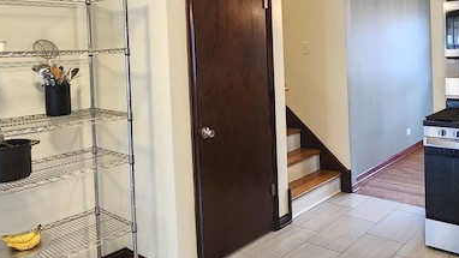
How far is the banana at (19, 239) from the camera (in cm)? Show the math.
Edge pixels: (1, 240), (42, 228)
Physical size: about 22.7 cm
Size in the image = sqrt((42 - 1)^2 + (240 - 228)^2) = 43 px
Focal length: about 420 px
Depth = focal length * physical size / size in the image = 420 * 22.7 / 43 = 221.7 cm
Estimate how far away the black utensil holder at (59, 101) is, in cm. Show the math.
Edge pixels: (57, 84), (57, 116)
Physical size: about 19.0 cm
Size in the image = 116 - 84 = 32 px
Depth = focal length * physical size / size in the image = 420 * 19.0 / 32 = 249.4 cm
